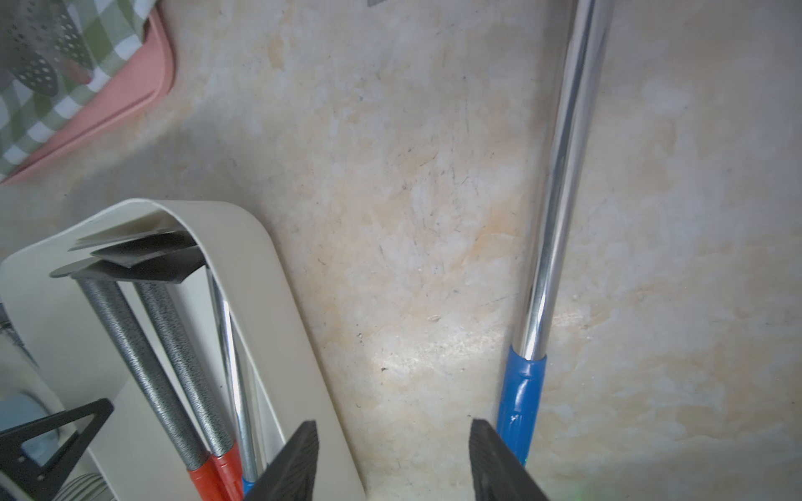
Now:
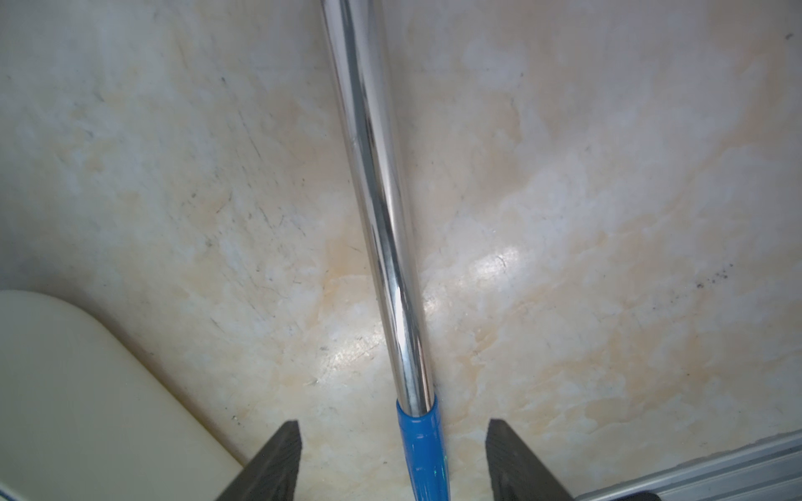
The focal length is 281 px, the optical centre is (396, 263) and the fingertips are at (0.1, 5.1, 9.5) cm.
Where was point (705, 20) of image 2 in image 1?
out of view
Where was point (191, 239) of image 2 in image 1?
[393, 181]
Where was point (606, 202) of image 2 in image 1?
[737, 216]
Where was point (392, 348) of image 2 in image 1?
[526, 295]
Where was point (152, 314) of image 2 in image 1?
[339, 232]
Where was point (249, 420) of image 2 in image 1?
[370, 341]
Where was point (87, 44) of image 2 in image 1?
[387, 44]
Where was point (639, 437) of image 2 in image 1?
[729, 461]
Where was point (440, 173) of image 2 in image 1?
[600, 167]
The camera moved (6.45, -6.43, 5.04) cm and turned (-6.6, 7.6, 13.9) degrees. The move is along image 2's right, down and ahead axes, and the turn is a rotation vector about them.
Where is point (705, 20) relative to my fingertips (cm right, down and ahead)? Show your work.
Same point in image 1: out of view, so can't triangulate
Depth ≈ 10.5 cm
Right of the camera ≈ 11.5 cm
Down from the camera ≈ -8.5 cm
Offset = (right, down, depth) - fingertips = (11.5, -8.5, 10.5) - (0.1, 5.1, 9.5) = (11.4, -13.6, 1.0) cm
Between the fingers? no
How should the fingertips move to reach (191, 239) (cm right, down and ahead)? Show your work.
Same point in image 1: (393, 181)
Lens distortion: small
Corrected for the turn = (393, 181) rotated by (6.6, -7.6, -13.9) degrees = (330, 151)
Parallax in x = 330 - 191 = 139 px
Pixels from centre = 330 - 396 = -66 px
Depth = (focal length * move right - pixels from centre * move ahead) / parallax = (281 * 6.45 - (-66) * 5.04) / 139 = (1812.45 - (-332.64)) / 139 = 2145.09 / 139 = 15.4 cm
Right of the camera = (x - centre x) * depth / focal length = (191 - 396) * 15.4 / 281 = -11.2 cm
Down from the camera = (y - centre y) * depth / focal length = (239 - 263) * 15.4 / 281 = -1.3 cm
Offset = (right, down, depth) - fingertips = (-11.2, -1.3, 15.4) - (0.1, 5.1, 9.5) = (-11.3, -6.4, 5.9) cm
Between the fingers? no
